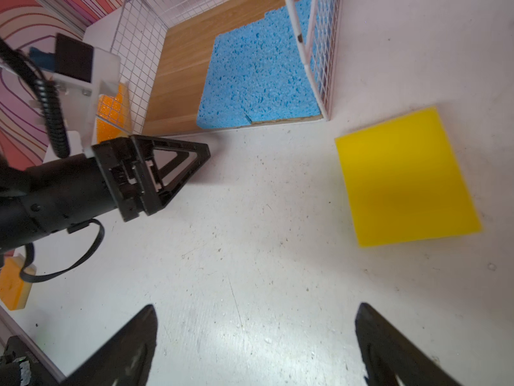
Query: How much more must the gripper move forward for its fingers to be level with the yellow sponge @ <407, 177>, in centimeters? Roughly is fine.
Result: 8
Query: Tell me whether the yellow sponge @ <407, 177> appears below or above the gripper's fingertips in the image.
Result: above
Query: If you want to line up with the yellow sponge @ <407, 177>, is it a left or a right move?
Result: right
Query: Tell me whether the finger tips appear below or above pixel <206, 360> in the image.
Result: above
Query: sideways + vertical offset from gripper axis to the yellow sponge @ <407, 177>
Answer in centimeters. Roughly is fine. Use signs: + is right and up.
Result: [11, 3]
